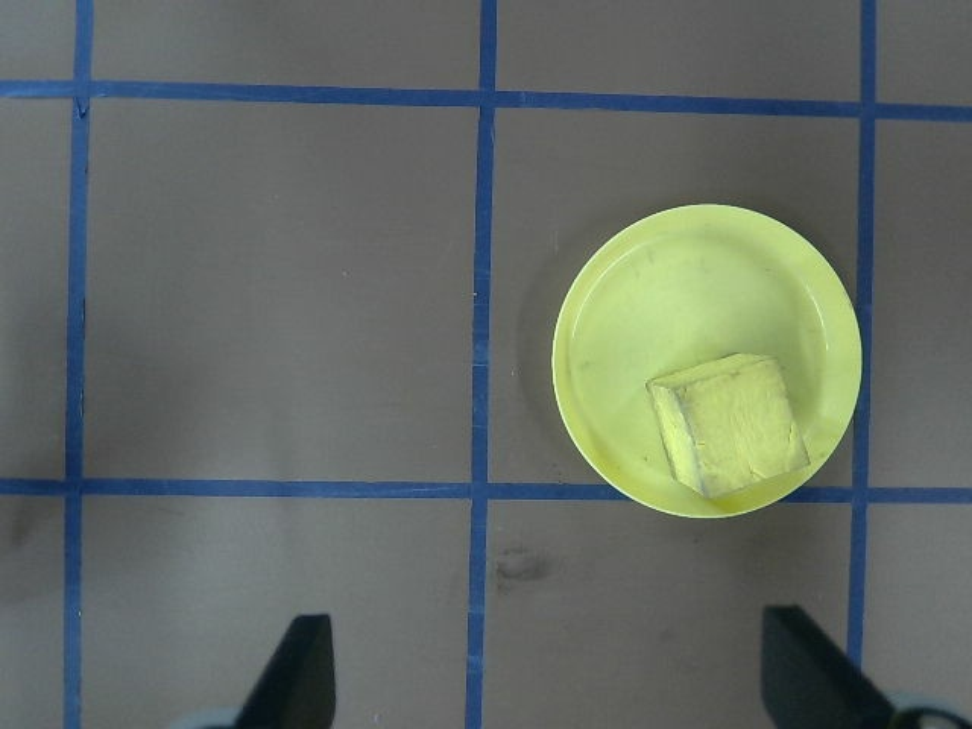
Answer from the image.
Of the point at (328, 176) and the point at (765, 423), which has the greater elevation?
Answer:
point at (765, 423)
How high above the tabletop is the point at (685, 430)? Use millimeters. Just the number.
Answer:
57
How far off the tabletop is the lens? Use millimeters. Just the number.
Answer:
426
